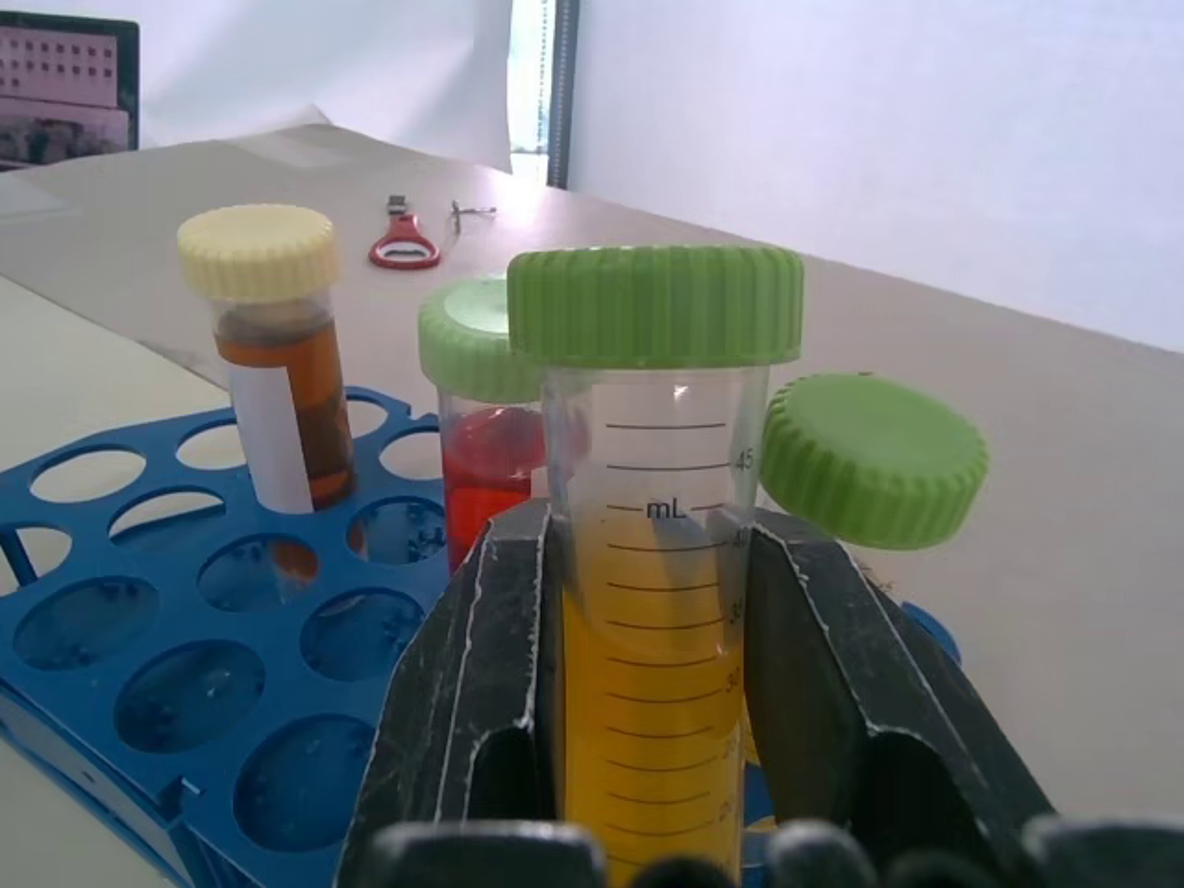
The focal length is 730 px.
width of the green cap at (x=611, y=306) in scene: 1.2cm
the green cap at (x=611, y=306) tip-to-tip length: 3.2cm
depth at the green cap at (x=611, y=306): 7.4cm
